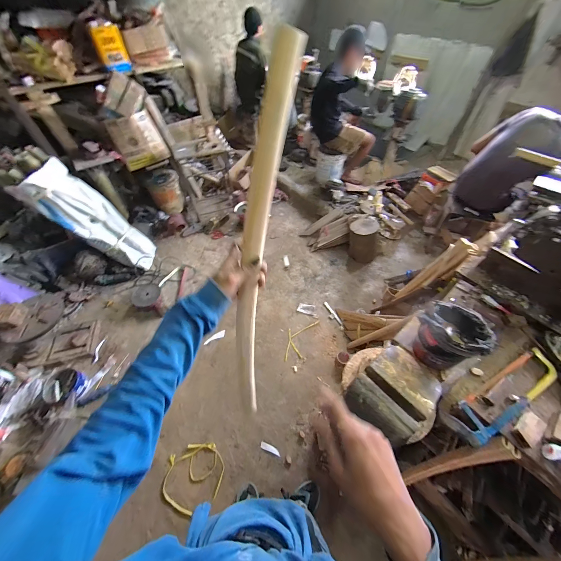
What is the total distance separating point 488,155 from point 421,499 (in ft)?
7.021

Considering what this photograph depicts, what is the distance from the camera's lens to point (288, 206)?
100.77 inches

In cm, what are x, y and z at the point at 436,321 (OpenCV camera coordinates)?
(35.9, 9.5, 54.9)

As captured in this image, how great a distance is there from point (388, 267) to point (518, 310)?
1193 millimetres

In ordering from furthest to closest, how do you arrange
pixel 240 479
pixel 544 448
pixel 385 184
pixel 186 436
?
pixel 385 184, pixel 186 436, pixel 240 479, pixel 544 448

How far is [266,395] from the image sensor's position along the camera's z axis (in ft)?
4.742

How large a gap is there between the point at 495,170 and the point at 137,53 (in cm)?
288.6

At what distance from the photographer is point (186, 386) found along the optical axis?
1449mm

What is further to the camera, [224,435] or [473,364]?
[224,435]

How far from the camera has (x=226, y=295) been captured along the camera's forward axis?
0.378m

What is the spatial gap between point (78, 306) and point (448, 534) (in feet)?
8.447

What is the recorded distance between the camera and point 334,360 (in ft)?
5.019

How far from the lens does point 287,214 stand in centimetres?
252.6

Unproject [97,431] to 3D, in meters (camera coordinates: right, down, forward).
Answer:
(-0.222, 0.183, 0.291)

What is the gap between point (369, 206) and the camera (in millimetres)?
2147

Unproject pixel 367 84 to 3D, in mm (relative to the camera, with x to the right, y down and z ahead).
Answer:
(686, -1551, 1896)

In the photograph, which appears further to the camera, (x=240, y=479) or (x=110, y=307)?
(x=110, y=307)

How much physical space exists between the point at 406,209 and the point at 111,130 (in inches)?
106.30

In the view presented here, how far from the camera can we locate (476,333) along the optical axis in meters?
0.562

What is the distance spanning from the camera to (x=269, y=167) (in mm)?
349

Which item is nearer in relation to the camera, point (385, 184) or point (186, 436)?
point (186, 436)

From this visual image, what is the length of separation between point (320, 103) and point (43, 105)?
211.3 cm

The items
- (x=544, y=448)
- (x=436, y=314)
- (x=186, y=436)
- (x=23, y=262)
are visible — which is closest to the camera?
(x=436, y=314)
